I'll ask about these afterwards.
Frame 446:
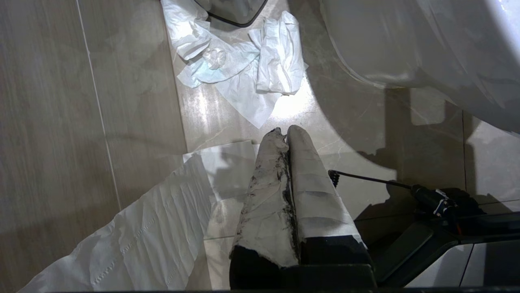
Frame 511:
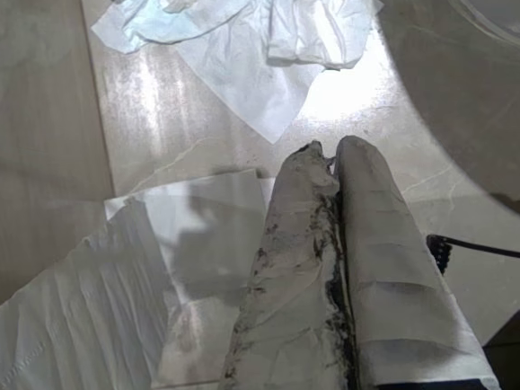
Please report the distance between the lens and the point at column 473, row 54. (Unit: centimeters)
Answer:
59.3 cm
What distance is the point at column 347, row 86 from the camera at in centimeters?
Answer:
60.4 cm
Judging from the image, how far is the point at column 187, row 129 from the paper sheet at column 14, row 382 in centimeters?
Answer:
43.9 cm
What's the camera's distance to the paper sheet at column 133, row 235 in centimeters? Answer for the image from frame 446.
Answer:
19.5 cm
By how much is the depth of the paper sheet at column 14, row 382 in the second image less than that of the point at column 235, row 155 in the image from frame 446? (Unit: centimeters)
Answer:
42.6 cm
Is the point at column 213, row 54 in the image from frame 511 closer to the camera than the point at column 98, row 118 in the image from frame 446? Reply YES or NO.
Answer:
NO
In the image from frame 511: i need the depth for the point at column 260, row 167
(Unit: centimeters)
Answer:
62.3 cm
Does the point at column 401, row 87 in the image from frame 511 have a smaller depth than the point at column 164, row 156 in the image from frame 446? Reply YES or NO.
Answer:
NO
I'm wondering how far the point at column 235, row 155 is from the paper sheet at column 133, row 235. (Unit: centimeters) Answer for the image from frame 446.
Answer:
44.0 cm
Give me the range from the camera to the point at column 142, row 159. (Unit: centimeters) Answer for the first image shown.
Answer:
41.4 cm
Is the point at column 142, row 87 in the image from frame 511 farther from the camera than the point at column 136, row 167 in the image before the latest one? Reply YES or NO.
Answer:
YES
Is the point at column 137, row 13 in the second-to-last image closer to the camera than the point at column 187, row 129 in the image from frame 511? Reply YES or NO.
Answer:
YES
